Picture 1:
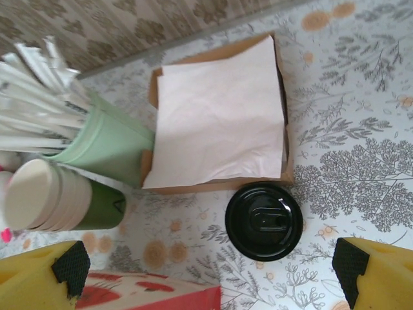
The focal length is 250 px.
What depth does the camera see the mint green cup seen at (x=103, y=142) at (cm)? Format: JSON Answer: {"value_cm": 32.8}
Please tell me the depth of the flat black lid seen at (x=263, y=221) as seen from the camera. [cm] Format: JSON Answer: {"value_cm": 30.8}
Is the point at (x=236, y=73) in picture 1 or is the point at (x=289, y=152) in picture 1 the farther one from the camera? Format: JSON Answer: {"value": "point at (x=236, y=73) in picture 1"}
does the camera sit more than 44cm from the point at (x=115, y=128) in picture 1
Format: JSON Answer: {"value": false}
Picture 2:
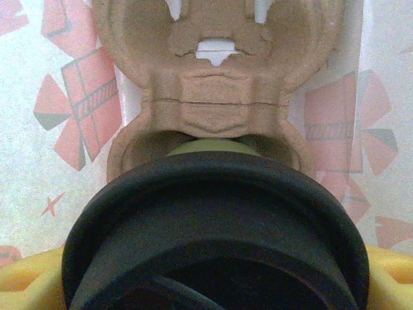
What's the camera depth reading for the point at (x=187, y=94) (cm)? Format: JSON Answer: {"value_cm": 11.3}
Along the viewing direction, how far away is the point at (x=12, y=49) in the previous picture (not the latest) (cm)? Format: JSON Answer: {"value_cm": 59.4}
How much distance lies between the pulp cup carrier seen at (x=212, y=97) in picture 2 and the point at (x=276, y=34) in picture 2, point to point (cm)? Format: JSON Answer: {"value_cm": 5.0}
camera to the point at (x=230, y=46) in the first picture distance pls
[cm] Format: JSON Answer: {"value_cm": 38.1}
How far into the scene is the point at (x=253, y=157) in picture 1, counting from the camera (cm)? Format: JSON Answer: {"value_cm": 29.1}
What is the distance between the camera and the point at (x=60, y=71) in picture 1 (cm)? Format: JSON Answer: {"value_cm": 26.4}
